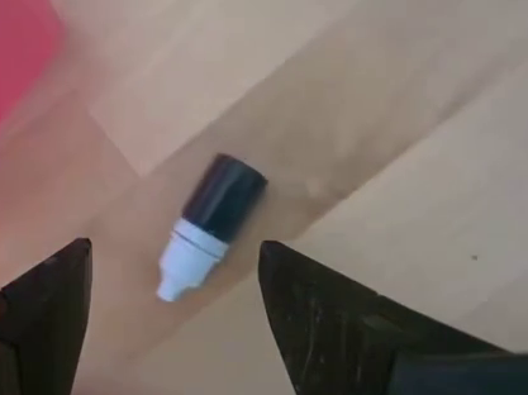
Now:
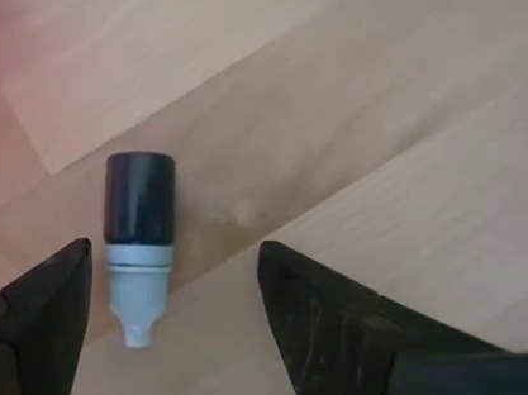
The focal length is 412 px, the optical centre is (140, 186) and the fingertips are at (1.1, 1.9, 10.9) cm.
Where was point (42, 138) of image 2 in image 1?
[129, 147]
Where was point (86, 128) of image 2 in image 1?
[166, 134]
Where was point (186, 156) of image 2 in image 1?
[255, 146]
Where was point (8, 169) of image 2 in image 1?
[104, 176]
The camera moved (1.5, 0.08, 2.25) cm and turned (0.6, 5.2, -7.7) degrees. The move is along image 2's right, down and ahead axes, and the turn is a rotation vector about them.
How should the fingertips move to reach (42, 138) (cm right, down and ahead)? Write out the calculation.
Same point in image 1: (129, 147)
Lens distortion: small
Without the rotation = (129, 147) rotated by (-0.6, -5.2, 7.7) degrees = (97, 147)
Disparity in x = 97 − 42 = 55 px
Pixels from centre = 97 − 140 = -43 px
Depth = (focal length × move right − pixels from centre × move ahead) ÷ disparity = (412 × 1.5 − (-43) × 2.25) ÷ 55 = (618 − (-96.75)) ÷ 55 = 714.75 ÷ 55 = 13.0 cm
Right of the camera = (x − centre x) × depth ÷ focal length = (42 − 140) × 13.0 ÷ 412 = -3.1 cm
Down from the camera = (y − centre y) × depth ÷ focal length = (138 − 186) × 13.0 ÷ 412 = -1.5 cm
From the fingertips = (right, down, depth) − fingertips = (-3.1, -1.5, 13.0) − (1.1, 1.9, 10.9) = (-4.2, -3.4, 2.1) cm
Between the fingers? no
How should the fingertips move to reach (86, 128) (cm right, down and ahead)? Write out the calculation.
Same point in image 1: (166, 134)
Lens distortion: small
Without the rotation = (166, 134) rotated by (-0.6, -5.2, 7.7) degrees = (135, 140)
Disparity in x = 135 − 86 = 49 px
Pixels from centre = 135 − 140 = -5 px
Depth = (focal length × move right − pixels from centre × move ahead) ÷ disparity = (412 × 1.5 − (-5) × 2.25) ÷ 49 = (618 − (-11.25)) ÷ 49 = 629.25 ÷ 49 = 12.8 cm
Right of the camera = (x − centre x) × depth ÷ focal length = (86 − 140) × 12.8 ÷ 412 = -1.7 cm
Down from the camera = (y − centre y) × depth ÷ focal length = (128 − 186) × 12.8 ÷ 412 = -1.8 cm
From the fingertips = (right, down, depth) − fingertips = (-1.7, -1.8, 12.8) − (1.1, 1.9, 10.9) = (-2.8, -3.7, 1.9) cm
Between the fingers? no
